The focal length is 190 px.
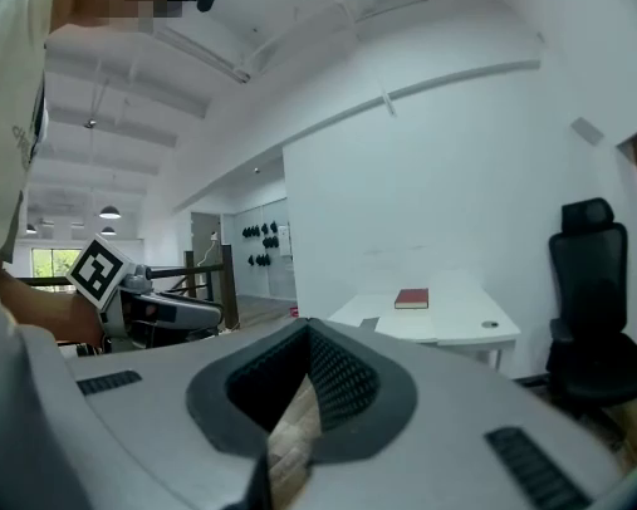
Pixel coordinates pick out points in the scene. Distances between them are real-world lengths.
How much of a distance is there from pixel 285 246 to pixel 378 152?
3.120m

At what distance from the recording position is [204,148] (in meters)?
2.320

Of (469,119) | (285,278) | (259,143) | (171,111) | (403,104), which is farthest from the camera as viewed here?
(285,278)

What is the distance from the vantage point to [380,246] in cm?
120.9

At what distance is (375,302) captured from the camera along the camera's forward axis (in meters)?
1.071

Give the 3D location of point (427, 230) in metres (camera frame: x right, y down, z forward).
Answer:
(0.650, -0.132, 1.044)

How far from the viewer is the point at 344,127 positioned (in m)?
1.236

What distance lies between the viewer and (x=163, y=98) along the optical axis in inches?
66.40

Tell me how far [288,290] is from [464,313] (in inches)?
145.26

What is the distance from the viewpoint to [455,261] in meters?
0.978

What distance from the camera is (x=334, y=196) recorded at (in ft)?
4.418

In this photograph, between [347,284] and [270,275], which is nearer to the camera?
[347,284]

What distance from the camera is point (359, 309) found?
975 mm

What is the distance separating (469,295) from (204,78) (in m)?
3.620

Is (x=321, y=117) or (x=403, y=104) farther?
(x=321, y=117)

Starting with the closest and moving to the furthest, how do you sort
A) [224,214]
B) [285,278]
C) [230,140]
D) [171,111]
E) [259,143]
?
[259,143] → [230,140] → [171,111] → [285,278] → [224,214]

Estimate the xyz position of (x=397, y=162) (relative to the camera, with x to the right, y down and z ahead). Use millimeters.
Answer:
(518, -579, 1087)

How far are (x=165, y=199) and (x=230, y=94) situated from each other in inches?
114.77

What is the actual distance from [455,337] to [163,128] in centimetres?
481.0

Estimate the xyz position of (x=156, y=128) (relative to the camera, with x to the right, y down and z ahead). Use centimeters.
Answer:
(-316.8, -238.3, 244.9)

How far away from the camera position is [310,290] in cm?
152.9

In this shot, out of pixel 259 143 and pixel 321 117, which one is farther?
pixel 259 143

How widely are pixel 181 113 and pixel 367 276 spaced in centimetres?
385.1
